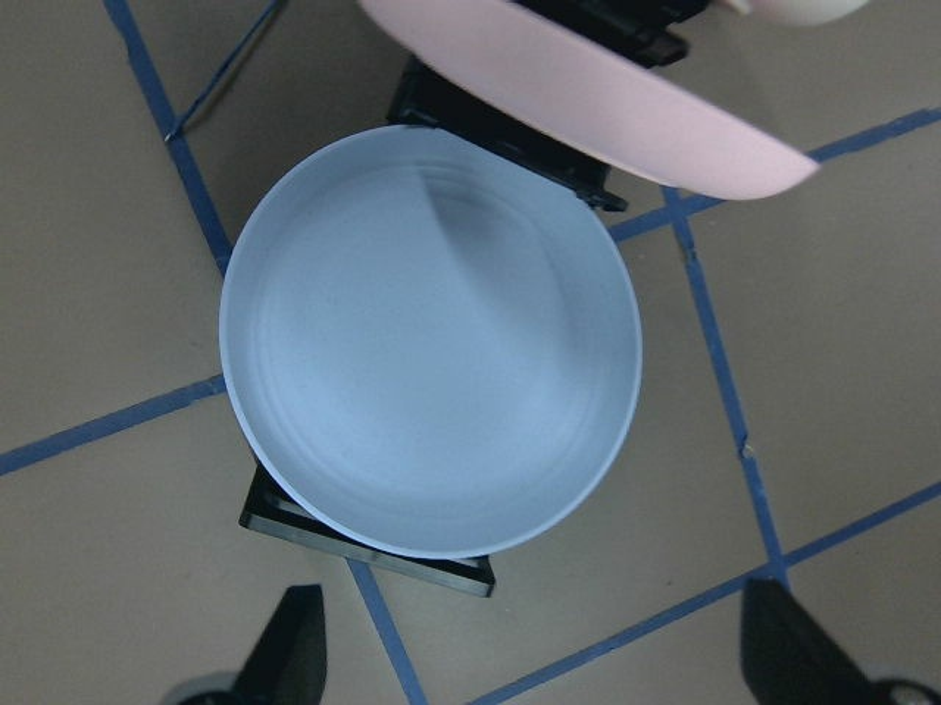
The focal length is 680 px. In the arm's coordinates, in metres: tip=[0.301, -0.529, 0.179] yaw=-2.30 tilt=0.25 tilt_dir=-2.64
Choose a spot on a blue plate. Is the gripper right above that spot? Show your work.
Blue plate: at (425, 338)
Spot straight below the gripper: (409, 398)
Offset right in the picture: about 0.010 m
Offset up in the picture: about 0.031 m
Picture right, in the arm's axes = (cos(yaw), sin(yaw)) = (cos(-2.30), sin(-2.30)) = (-0.666, -0.746)
Picture up, in the arm's axes = (-sin(yaw), cos(yaw)) = (0.746, -0.666)
Move = offset right * picture right + offset up * picture up = 0.010 * (-0.666, -0.746) + 0.031 * (0.746, -0.666) = (0.016, -0.028) m
Target = tip + move = (0.301, -0.529) + (0.016, -0.028) = (0.317, -0.557) m
Distance to move = sqrt(0.016^2 + (-0.028)^2) = 0.032 m
Lined up (within 0.02 m)? 0.032 >= 0.02, so no
